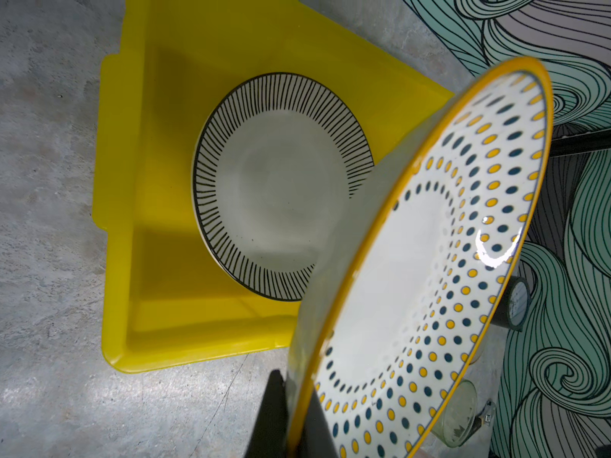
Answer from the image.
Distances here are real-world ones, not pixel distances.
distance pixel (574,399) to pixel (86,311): 90 cm
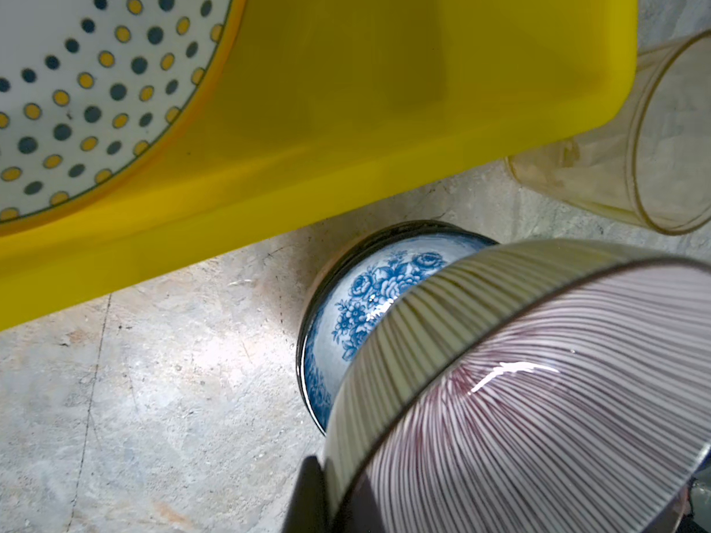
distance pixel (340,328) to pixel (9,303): 11 cm
